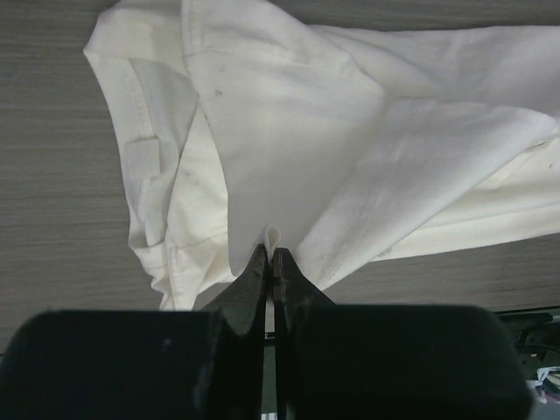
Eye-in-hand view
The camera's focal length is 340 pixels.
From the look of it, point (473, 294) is 41 centimeters from the camera.
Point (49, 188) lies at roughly 28 centimeters from the camera.
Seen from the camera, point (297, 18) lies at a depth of 27 centimeters.
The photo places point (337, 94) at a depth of 28 centimeters.
